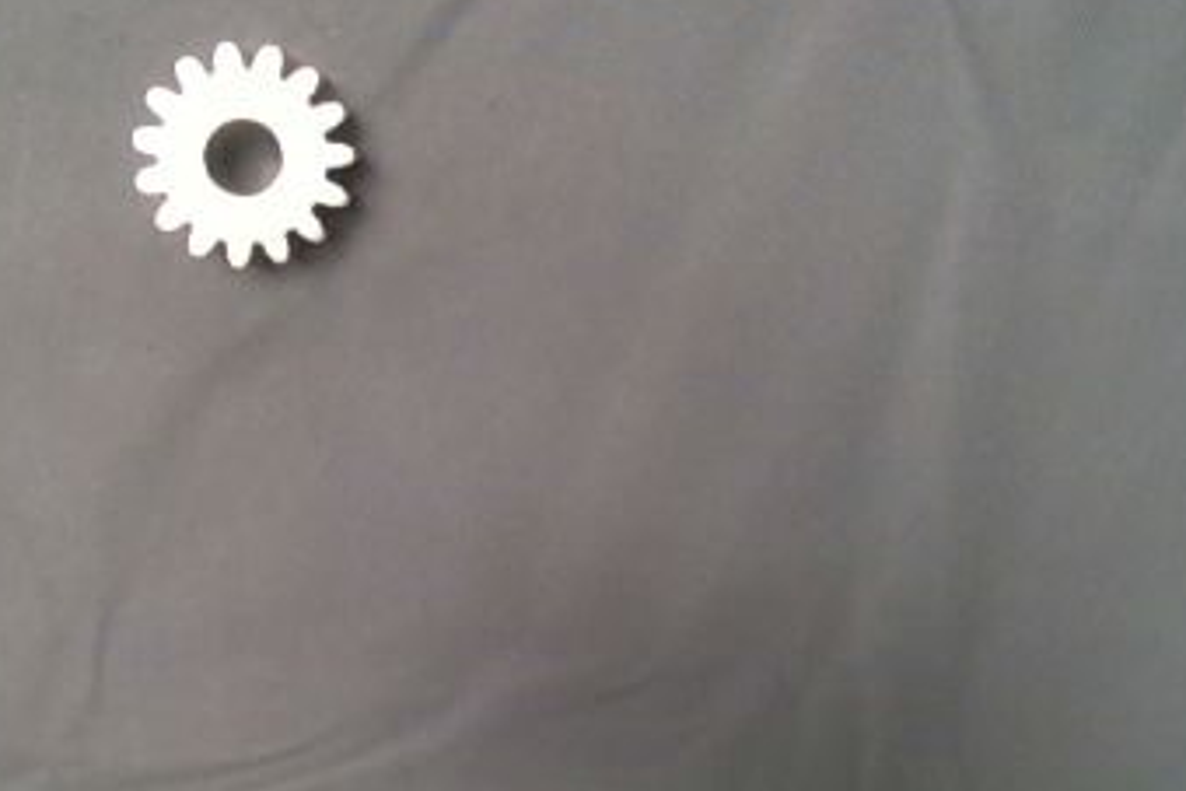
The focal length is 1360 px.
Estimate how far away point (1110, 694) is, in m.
0.31
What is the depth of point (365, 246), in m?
0.28
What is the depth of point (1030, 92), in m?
0.28
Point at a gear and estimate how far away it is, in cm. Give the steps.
Position in the image: (239, 99)
Endpoints: (176, 89), (325, 237)
Apparent size = sqrt((325 - 176)^2 + (237 - 89)^2) = 210 px
True size ≈ 3.9 cm
Depth = focal length * true size / apparent size = 1360 * 3.9 / 210 = 25.3 cm
